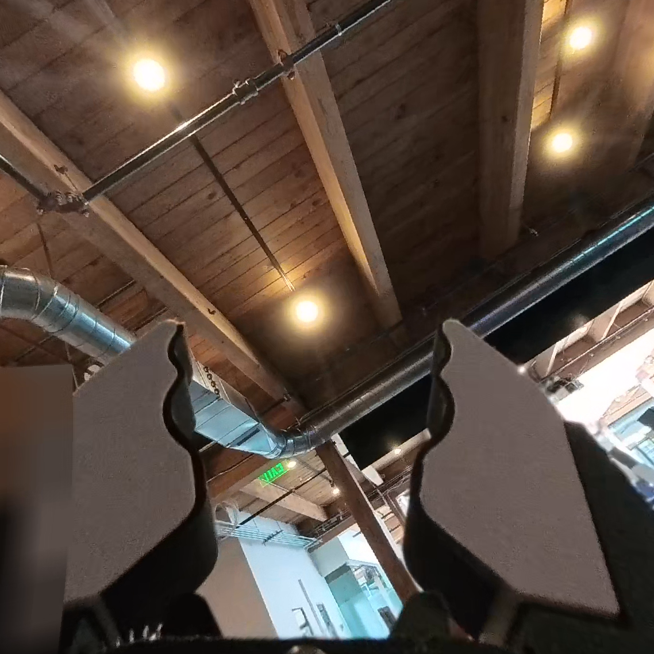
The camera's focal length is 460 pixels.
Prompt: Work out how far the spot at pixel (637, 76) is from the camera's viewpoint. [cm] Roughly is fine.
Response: The spot at pixel (637, 76) appears at a camera distance of 363 centimeters.

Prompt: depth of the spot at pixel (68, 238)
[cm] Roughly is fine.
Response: Measured from the camera, the spot at pixel (68, 238) is 257 centimeters away.

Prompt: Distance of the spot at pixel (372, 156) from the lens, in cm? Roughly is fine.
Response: The spot at pixel (372, 156) appears at a camera distance of 321 centimeters.

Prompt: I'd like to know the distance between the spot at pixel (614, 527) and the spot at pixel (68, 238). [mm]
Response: Taking depth into account, the spot at pixel (614, 527) and the spot at pixel (68, 238) are 2943 millimeters apart.

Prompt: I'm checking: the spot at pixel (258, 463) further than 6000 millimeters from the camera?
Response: Nope

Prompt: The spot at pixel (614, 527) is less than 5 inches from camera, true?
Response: Yep

